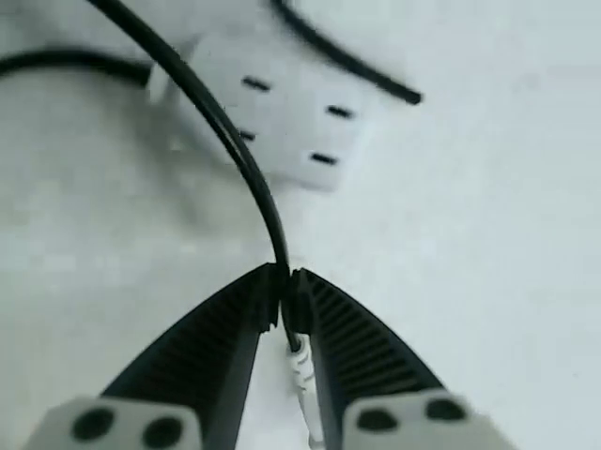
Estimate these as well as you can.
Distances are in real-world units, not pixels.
Q: How far is point x=289, y=164 from point x=230, y=88? Reply in plain English.
A: I get 2.3cm.
Q: In this photo, does point x=230, y=88 lie less than 20cm from the point the shot was taken from? Write 1 for yes and 0 for no.
A: 1
Q: How far does point x=25, y=245 lie from the point of view of this shot? Reply in plain English.
A: It's about 12.3cm away.
Q: How far back from the lens is point x=357, y=362? Reply in plain English.
A: The depth is 9.2cm.
